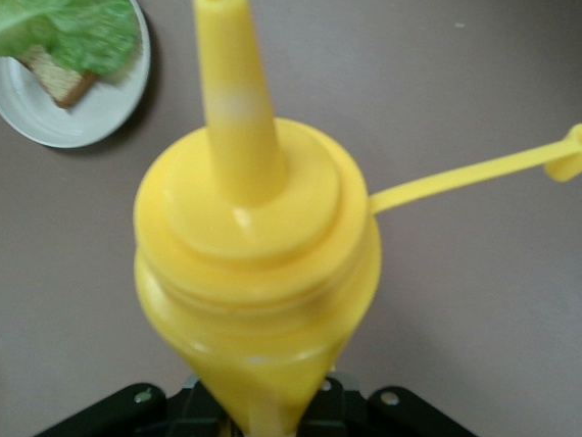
Seen from the camera, the yellow squeeze bottle at (253, 273) lies at a depth of 66 mm.
Seen from the camera, the point at (577, 367) lies at a depth of 382 mm.
Looking at the point at (154, 182) and the point at (444, 3), the one further back is the point at (444, 3).
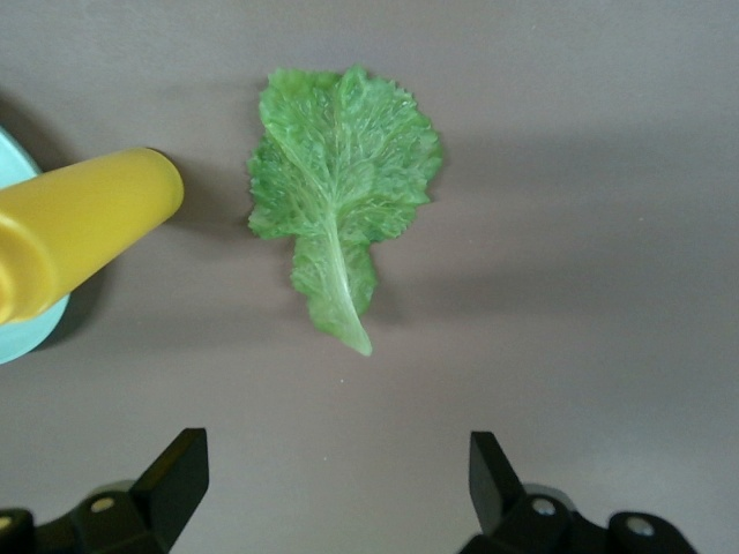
Seen from the camera, the point at (54, 225) lies at a depth of 170 mm.
Seen from the camera, the leaf at (340, 196) lies at a depth of 269 mm.
